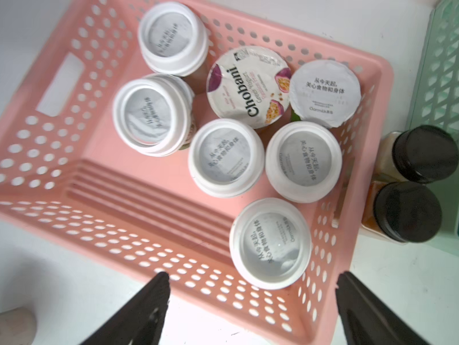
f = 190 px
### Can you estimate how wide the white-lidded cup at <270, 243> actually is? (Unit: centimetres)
6.7

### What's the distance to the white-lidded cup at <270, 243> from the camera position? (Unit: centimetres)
16.4

